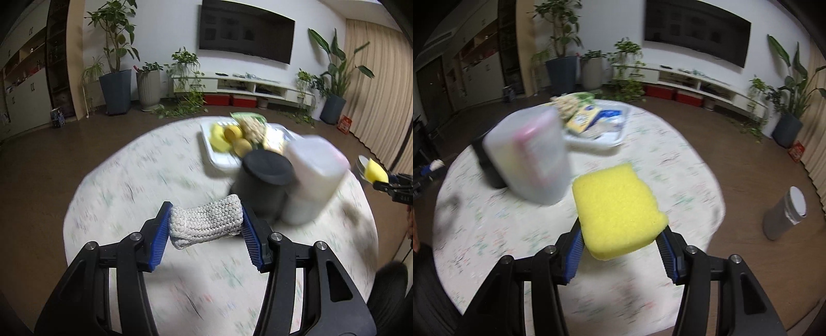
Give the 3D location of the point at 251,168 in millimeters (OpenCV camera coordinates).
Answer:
(49, 3, 162)

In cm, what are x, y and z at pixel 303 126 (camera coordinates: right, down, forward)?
(126.5, -50.1, 173.8)

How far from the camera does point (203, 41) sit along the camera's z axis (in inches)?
60.26

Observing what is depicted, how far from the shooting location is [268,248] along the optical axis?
0.221ft

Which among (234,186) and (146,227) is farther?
(234,186)

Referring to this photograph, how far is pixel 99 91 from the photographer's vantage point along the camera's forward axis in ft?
5.400

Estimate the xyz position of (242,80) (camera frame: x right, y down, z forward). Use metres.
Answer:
(0.443, -1.003, 1.670)

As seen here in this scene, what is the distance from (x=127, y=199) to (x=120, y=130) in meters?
1.409

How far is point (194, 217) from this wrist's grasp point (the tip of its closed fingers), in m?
0.027

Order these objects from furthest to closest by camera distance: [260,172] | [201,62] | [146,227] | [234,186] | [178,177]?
[201,62] → [178,177] → [234,186] → [260,172] → [146,227]

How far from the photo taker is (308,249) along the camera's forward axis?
63mm

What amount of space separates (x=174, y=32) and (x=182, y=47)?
0.277 meters

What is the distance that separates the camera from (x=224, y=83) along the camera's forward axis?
6.232 ft

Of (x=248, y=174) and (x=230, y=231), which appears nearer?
(x=230, y=231)

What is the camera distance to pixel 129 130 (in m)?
1.392

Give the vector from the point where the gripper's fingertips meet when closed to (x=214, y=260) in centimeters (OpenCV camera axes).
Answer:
(1.3, 9.1, 5.5)

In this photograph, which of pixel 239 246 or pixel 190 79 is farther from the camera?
pixel 190 79

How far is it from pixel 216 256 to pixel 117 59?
204.1 centimetres

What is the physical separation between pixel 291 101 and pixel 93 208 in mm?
2582

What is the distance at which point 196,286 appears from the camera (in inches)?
6.08

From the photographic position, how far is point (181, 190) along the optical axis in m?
0.279

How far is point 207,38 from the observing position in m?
1.505

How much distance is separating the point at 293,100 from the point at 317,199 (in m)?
2.189

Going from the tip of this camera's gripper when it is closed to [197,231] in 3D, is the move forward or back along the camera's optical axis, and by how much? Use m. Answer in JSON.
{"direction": "back", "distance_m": 0.030}

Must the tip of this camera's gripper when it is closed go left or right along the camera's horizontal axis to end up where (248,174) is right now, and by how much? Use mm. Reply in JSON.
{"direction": "right", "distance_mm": 45}

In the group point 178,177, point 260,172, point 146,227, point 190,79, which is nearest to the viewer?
point 146,227

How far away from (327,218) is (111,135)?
5.366 feet
